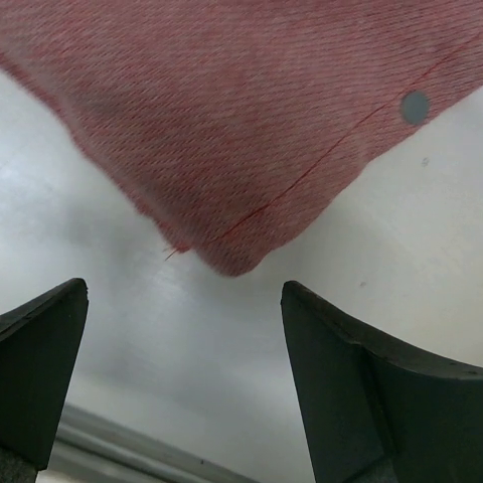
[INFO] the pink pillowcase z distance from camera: 15 cm.
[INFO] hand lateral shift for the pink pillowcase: Right by 2 cm.
